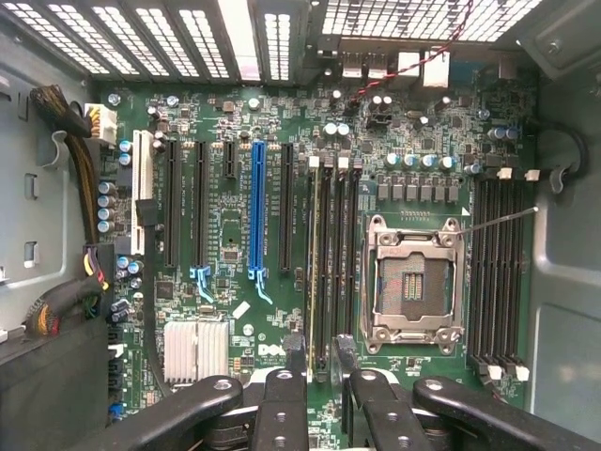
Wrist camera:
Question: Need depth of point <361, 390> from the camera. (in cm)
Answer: Estimated at 10.1 centimeters.

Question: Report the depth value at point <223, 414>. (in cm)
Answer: Maybe 9.0 centimeters.

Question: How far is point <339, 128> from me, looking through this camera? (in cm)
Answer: 26.6 centimeters.

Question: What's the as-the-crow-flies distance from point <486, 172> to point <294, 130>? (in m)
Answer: ~0.141 meters

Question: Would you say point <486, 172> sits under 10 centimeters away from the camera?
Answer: No.

